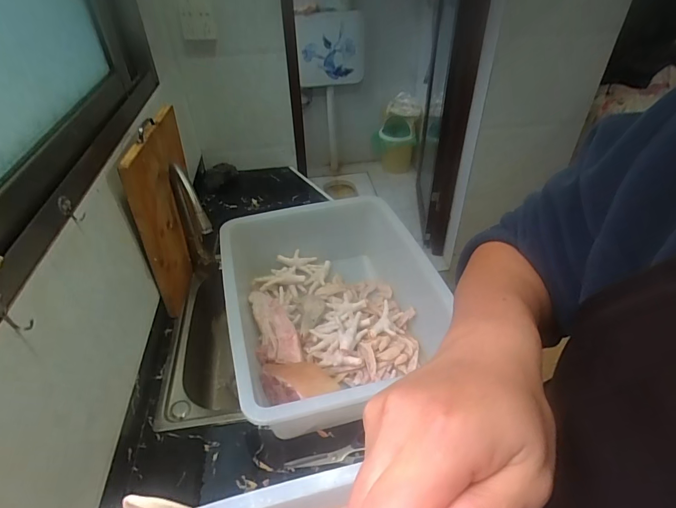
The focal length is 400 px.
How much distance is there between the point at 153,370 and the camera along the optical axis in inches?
30.14

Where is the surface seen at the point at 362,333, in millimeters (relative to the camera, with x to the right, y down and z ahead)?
(46, 150, 759)

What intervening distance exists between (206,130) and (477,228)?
0.992 meters

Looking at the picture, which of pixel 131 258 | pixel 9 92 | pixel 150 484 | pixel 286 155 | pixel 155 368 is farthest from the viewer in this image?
pixel 286 155

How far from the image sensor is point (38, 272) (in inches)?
18.30

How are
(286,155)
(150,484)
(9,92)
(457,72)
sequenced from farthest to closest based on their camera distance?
(286,155)
(457,72)
(150,484)
(9,92)

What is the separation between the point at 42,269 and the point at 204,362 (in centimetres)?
59.6

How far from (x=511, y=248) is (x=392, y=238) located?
0.649 meters

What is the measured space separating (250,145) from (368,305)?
2.418 ft

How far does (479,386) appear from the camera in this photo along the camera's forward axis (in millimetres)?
177

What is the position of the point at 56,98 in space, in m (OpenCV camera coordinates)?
(-0.399, -0.220, 0.573)

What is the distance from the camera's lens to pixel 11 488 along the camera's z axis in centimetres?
39.7

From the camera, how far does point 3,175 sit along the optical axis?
44.4 centimetres

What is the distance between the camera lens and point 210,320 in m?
1.004

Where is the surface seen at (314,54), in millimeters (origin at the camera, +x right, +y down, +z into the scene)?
(-80, -665, 1347)

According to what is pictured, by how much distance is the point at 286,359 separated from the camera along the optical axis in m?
0.738

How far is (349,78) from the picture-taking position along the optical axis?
1565 millimetres

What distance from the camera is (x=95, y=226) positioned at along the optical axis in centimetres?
60.6

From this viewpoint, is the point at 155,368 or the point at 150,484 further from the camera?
the point at 155,368

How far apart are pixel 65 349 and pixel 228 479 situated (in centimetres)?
31.9

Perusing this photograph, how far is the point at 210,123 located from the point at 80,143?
1.906 feet

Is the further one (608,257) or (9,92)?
(9,92)

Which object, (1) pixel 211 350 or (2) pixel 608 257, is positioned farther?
(1) pixel 211 350
